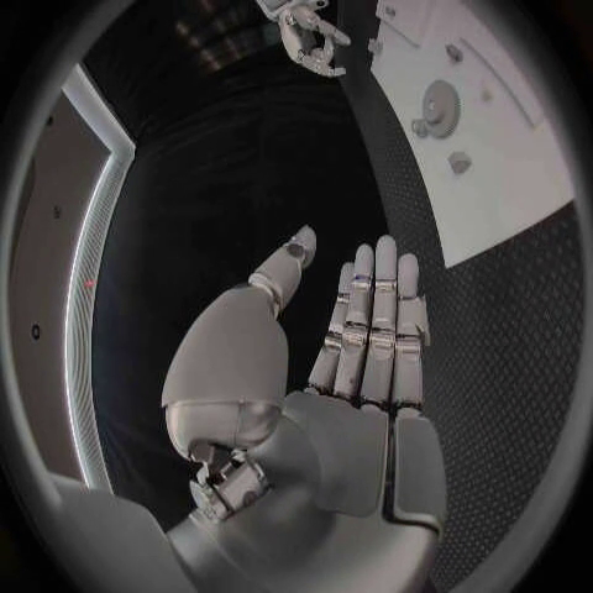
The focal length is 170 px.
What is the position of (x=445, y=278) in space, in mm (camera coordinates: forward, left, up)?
(172, -194, 20)

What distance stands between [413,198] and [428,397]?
0.261 meters

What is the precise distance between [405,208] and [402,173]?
51 millimetres

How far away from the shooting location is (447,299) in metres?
0.169

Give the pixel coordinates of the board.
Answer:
(518, 184)

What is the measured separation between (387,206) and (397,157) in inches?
3.62

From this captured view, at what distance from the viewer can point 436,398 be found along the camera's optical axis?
0.602 feet

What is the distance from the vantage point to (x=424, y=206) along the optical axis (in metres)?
0.195

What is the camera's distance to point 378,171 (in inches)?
12.48

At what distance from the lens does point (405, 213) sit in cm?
24.8

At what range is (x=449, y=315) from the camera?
16.8cm

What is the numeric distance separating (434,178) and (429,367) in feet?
0.731

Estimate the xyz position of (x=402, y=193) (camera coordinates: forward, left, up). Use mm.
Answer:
(248, -185, 151)

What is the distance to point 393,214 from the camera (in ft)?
0.956

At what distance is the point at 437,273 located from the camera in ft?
0.610
